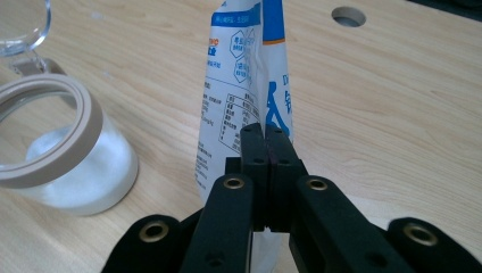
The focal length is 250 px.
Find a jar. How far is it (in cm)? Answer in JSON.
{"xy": [69, 158], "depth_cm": 14.8}
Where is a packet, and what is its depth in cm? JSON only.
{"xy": [247, 99], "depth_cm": 13.1}
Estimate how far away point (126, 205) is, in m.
0.22
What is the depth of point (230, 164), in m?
0.09
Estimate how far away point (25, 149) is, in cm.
17.8
